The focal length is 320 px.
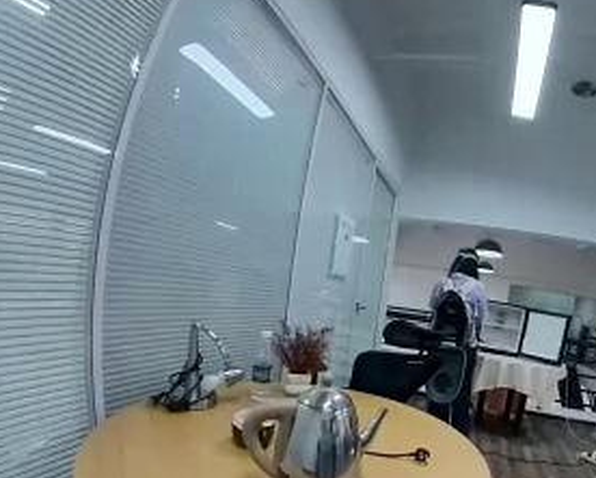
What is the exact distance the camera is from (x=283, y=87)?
5.651ft

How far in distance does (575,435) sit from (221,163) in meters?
3.623

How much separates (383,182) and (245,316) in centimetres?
230.2

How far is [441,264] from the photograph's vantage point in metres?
3.958

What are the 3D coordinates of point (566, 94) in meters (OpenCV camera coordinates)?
(2.738, -1.864, 2.904)

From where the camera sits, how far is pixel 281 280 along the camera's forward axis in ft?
5.917

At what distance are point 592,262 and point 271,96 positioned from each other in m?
4.395

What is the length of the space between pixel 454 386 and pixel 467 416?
46.2 cm

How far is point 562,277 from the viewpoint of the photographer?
3470mm

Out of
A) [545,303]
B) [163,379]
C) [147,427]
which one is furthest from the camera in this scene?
[545,303]

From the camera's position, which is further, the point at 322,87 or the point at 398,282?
the point at 398,282

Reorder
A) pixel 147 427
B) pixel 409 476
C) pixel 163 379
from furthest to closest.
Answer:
pixel 163 379 → pixel 147 427 → pixel 409 476

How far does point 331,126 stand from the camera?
2.212m

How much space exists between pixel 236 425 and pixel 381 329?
3.211 metres

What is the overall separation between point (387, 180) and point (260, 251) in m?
2.114

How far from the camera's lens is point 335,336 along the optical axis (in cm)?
246.6

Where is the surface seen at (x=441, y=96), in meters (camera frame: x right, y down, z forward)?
(1.492, -1.701, 3.540)

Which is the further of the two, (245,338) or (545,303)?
(545,303)

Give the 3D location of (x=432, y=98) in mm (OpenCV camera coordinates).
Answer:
(1419, -1687, 3615)

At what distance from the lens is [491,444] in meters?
1.922

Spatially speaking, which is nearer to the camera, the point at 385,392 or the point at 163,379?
the point at 163,379

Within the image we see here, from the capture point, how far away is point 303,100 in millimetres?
1887

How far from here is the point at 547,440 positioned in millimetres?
1906
